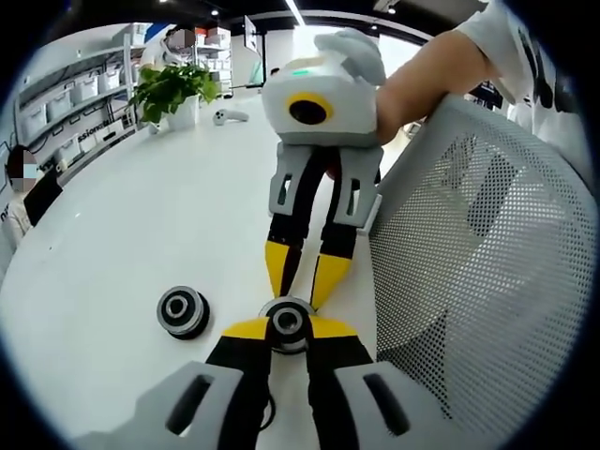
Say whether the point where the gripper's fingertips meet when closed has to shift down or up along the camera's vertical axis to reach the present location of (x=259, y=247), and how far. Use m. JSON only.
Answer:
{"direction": "up", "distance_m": 0.039}

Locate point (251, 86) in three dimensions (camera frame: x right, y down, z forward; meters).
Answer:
(-0.443, -1.382, 1.545)

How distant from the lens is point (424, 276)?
149 mm

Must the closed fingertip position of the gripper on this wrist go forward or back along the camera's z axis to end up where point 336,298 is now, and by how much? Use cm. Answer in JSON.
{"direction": "forward", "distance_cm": 4.1}

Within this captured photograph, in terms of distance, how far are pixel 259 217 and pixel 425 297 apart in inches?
7.61

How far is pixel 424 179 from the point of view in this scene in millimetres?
184

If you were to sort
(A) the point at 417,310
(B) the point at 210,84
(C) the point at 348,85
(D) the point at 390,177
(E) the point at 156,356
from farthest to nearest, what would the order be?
(B) the point at 210,84
(D) the point at 390,177
(A) the point at 417,310
(E) the point at 156,356
(C) the point at 348,85

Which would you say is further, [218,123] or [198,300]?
[218,123]

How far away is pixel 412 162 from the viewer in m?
0.197

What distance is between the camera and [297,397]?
0.097 m

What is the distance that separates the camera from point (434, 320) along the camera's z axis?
120mm

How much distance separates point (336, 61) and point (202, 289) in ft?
0.649

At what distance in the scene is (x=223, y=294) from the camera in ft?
0.507

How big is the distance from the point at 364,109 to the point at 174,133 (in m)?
0.739

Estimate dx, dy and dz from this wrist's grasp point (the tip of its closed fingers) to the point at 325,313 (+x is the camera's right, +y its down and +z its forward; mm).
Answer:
(19, 9, 31)

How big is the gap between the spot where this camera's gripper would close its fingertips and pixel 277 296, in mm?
37

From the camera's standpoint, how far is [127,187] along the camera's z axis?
29.6cm

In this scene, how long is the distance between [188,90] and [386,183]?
715mm

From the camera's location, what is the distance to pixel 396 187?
21.9 centimetres

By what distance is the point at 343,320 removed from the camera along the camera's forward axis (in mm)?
142

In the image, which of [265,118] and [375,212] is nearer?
[375,212]

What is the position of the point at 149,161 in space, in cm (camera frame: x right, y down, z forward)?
(-38.3, -17.3, 39.0)

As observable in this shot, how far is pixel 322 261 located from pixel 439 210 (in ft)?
0.425

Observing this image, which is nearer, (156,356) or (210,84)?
(156,356)

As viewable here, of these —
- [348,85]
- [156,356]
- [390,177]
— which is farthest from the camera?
[390,177]

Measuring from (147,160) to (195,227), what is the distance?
376mm

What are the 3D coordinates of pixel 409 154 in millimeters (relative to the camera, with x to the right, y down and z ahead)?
(134, -89, 199)
